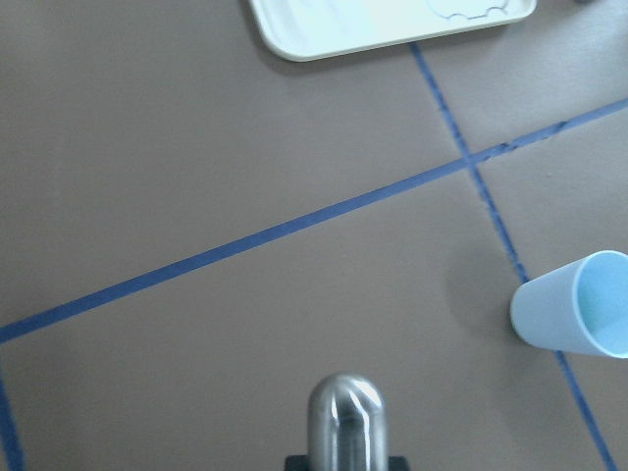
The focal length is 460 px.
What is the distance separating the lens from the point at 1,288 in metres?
0.290

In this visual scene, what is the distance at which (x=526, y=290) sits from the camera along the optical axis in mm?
370

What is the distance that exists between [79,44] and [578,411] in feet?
1.606

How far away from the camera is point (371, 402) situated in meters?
0.143

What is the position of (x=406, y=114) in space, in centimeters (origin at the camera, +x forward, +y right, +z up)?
(39.9, 8.1, 10.8)

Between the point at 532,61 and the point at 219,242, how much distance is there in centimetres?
35.6

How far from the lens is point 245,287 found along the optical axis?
0.330 meters

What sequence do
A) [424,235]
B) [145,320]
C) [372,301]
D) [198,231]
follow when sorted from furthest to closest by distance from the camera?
1. [424,235]
2. [372,301]
3. [198,231]
4. [145,320]

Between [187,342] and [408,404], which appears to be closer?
[187,342]

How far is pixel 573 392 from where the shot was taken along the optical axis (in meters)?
0.380

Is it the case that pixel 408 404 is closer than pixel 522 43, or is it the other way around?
pixel 408 404

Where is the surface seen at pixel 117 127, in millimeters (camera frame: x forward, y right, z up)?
(332, -143, 81)

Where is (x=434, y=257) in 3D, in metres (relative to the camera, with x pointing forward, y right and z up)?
(0.375, 0.098, -0.016)

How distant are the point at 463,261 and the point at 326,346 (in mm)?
138

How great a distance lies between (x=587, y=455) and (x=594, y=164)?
0.264 meters

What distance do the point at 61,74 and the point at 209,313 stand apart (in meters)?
0.204

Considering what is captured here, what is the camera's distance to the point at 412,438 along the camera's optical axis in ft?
1.107

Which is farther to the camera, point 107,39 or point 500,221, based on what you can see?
point 500,221

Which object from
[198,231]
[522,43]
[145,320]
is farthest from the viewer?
[522,43]

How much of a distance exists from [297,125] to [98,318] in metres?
0.206

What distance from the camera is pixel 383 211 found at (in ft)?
1.223

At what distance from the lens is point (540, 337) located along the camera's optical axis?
353 mm

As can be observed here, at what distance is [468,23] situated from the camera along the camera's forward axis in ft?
1.422
